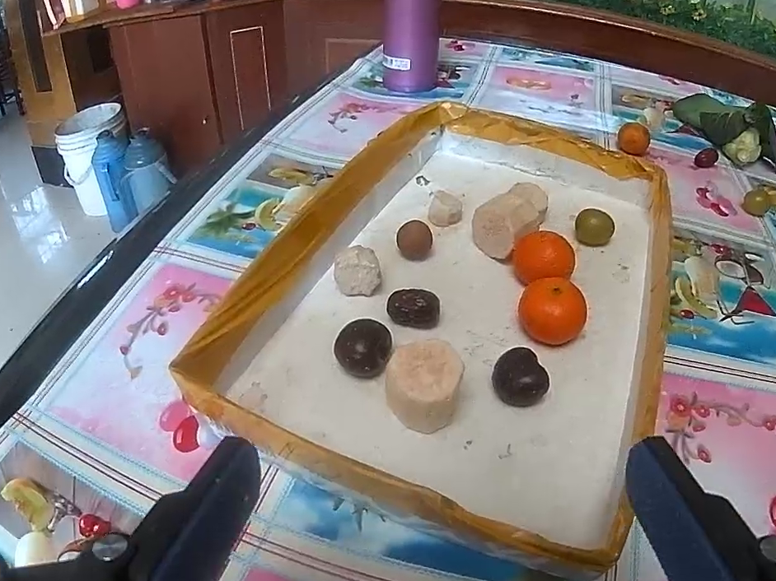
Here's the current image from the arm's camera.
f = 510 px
What does the orange located at (552, 309) measure across?
A) 34 millimeters B) 54 millimeters
Answer: A) 34 millimeters
i need the depth for the tray located at (524, 483)
A) 201 millimeters B) 95 millimeters C) 423 millimeters
Answer: A) 201 millimeters
If I drew a straight line from the tray located at (524, 483) to the orange located at (552, 309), how long would it be?
A) 87 millimeters B) 139 millimeters
Answer: A) 87 millimeters
